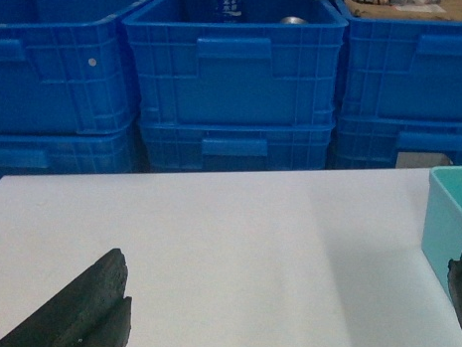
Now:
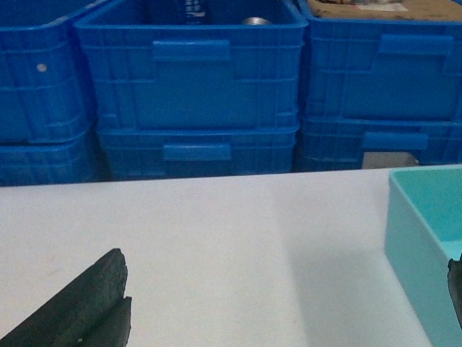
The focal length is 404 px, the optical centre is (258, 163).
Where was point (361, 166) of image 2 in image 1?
[394, 166]
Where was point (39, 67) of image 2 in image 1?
[90, 61]
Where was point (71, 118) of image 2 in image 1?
[116, 111]
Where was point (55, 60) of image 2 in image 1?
[104, 55]
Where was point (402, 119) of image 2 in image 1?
[438, 120]
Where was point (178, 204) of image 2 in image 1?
[217, 196]
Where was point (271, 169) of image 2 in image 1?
[306, 166]
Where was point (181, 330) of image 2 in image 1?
[225, 315]
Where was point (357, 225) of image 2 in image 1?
[393, 222]
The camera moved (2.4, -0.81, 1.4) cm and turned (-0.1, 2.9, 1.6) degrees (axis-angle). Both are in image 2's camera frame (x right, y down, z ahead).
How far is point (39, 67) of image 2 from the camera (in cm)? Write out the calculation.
Match in image 1: (90, 61)
Lens distortion: small
With the camera's turn undone = (90, 61) rotated by (0.1, -2.9, -1.6) degrees = (63, 63)
Shift in x = 63 - 39 = 24 px
Pixels from centre = 63 - 258 = -195 px
Depth = (focal length * move right - pixels from centre * move ahead) / shift = (404 * 2.4 - (-195) * 1.4) / 24 = (969.6 - (-273)) / 24 = 1242.6 / 24 = 51.8 cm
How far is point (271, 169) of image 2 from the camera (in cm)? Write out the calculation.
Match in image 1: (306, 166)
Lens distortion: small
With the camera's turn undone = (306, 166) rotated by (0.1, -2.9, -1.6) degrees = (285, 164)
Shift in x = 285 - 271 = 14 px
Pixels from centre = 285 - 258 = 27 px
Depth = (focal length * move right - pixels from centre * move ahead) / shift = (404 * 2.4 - 27 * 1.4) / 14 = (969.6 - 37.8) / 14 = 931.8 / 14 = 66.6 cm
